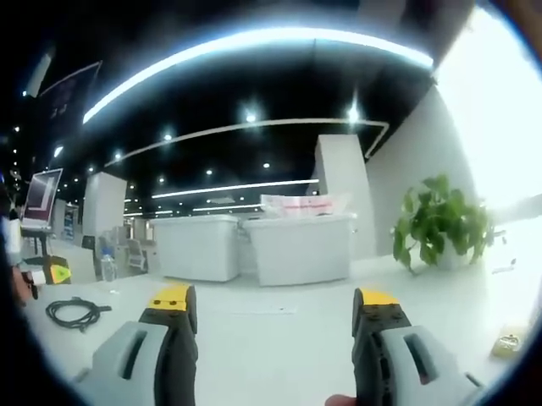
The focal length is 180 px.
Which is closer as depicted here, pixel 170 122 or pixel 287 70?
pixel 287 70

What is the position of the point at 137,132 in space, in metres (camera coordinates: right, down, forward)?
(-2.739, -1.382, 2.456)

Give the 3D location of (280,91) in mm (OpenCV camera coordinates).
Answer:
(22, -1590, 2192)

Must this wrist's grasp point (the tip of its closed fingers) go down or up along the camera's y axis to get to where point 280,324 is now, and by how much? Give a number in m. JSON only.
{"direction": "down", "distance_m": 0.186}

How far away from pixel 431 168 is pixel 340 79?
1784mm

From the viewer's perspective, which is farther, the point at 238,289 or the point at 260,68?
the point at 260,68

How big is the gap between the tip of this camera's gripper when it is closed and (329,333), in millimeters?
218

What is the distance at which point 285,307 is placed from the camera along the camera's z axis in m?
0.39

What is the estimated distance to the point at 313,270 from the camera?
1.920 ft

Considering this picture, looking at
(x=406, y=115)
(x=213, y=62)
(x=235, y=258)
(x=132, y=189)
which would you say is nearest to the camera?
(x=235, y=258)

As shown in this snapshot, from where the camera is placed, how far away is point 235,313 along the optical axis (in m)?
0.36

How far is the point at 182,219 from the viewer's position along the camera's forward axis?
66.0cm

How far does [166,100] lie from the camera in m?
2.01

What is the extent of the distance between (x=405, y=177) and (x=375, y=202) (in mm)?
1295

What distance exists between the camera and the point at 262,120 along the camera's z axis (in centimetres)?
263.9

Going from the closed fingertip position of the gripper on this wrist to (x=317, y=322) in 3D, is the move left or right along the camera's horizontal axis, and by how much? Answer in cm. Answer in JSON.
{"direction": "right", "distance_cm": 6.4}

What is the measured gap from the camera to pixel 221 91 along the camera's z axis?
2.11 m

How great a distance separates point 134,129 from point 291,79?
2.97m

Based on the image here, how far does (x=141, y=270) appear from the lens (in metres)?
2.31

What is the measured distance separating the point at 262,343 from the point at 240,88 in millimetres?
2668

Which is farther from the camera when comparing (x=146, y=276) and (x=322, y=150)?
(x=322, y=150)

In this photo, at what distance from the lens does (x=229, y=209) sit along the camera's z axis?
17.246ft

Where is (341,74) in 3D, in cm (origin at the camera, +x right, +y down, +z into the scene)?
(82.4, -170.2, 181.1)

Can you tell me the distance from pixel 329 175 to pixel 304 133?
1.02 meters

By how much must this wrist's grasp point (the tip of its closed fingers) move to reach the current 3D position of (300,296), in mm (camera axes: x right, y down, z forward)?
(49, 213, 340)

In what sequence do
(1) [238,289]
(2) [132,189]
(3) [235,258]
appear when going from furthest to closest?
(2) [132,189]
(3) [235,258]
(1) [238,289]

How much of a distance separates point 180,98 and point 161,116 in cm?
56.9
